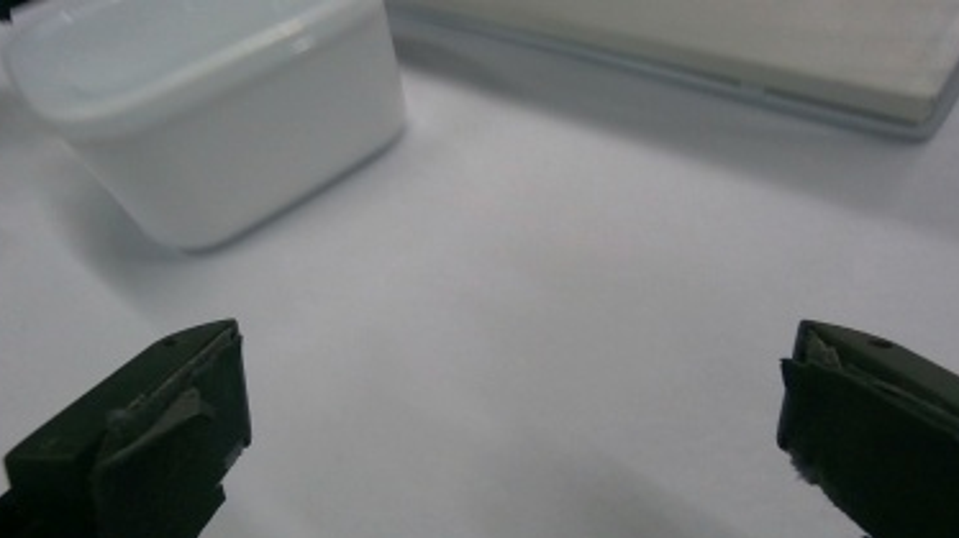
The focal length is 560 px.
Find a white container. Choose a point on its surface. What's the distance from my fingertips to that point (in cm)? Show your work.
Where the fingertips would meet: pixel (507, 339), depth ≈ 11.2 cm
White container: pixel (221, 101), depth ≈ 17.6 cm
Forward = object depth - fingertip depth = 17.6 - 11.2 = 6.4 cm
Right of the fingertips ≈ -8.6 cm
Down from the fingertips ≈ -7.2 cm
Straight-line distance = sqrt(forward^2 + right^2 + down^2) = sqrt(6.4^2 + (-8.6)^2 + (-7.2)^2) = 12.9 cm
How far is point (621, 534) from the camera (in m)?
0.127
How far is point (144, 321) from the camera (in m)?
0.191
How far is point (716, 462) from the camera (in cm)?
13.4
